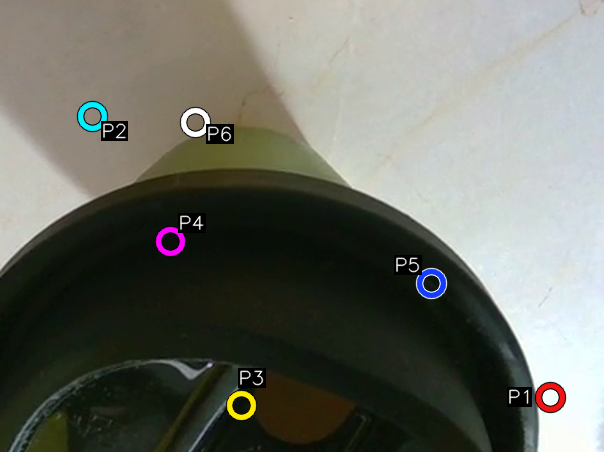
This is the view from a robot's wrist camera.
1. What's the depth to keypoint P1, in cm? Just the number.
22.4
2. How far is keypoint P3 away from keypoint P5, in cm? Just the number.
3.0
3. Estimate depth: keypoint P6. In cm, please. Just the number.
18.1
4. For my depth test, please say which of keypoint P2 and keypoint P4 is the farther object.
keypoint P2
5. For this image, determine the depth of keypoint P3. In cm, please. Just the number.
8.0
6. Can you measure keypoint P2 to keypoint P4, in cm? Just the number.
11.1
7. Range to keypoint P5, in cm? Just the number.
8.7
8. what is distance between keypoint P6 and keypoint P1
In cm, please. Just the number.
15.3
